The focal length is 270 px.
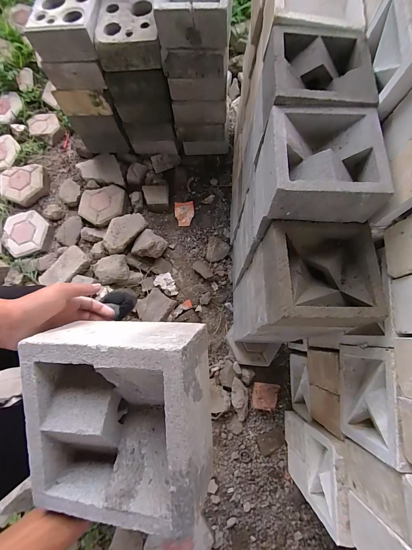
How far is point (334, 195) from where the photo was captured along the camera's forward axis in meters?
0.474

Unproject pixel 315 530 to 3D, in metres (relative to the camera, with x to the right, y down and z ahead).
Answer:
(0.371, 0.868, 0.912)

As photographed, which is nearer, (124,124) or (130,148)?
(124,124)

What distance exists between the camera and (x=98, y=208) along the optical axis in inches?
46.01

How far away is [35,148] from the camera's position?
4.259ft

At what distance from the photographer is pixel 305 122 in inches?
21.28

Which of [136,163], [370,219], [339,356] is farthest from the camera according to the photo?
[136,163]

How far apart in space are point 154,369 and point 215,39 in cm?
93.2

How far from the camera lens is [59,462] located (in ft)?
1.100

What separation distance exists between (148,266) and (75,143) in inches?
27.77

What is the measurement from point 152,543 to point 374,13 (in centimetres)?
154.4

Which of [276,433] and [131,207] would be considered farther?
[131,207]

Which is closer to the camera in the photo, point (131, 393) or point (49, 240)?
point (131, 393)

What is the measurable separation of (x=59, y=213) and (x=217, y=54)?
87.7 centimetres

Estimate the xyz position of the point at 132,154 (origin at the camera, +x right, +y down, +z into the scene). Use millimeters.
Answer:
(-343, -562, 1262)

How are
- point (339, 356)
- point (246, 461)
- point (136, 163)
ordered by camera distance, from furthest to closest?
point (136, 163)
point (246, 461)
point (339, 356)

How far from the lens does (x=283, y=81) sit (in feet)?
1.715

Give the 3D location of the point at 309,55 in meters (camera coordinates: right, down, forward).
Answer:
(0.222, -0.471, 0.581)

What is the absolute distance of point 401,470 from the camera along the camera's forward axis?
448mm

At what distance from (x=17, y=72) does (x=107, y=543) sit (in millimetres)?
2063

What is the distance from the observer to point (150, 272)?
3.821 feet

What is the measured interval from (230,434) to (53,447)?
825mm

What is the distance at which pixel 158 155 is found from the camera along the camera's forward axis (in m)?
1.228
